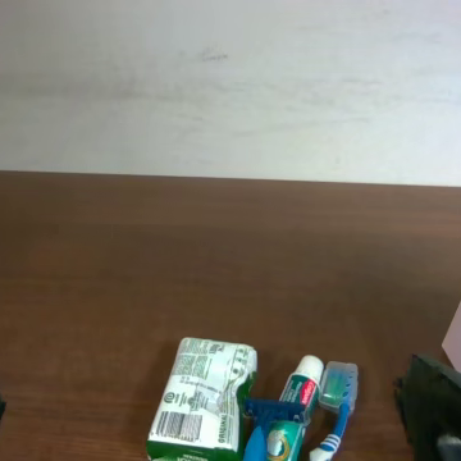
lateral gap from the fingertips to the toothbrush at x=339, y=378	9 cm to the right
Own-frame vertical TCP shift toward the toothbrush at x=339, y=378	Down
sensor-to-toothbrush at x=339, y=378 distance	28 cm
